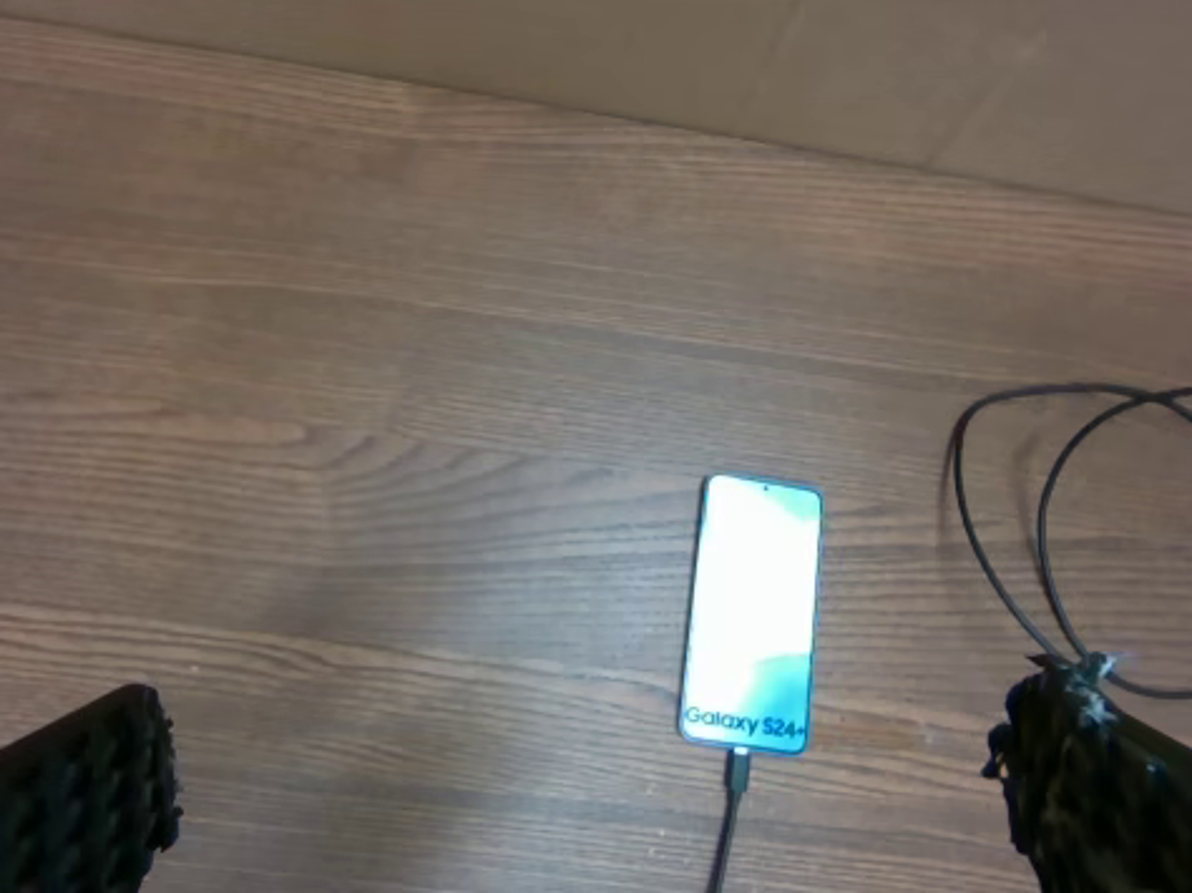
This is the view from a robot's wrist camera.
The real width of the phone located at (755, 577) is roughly 7.5 centimeters.
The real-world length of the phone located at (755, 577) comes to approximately 15.7 centimeters.
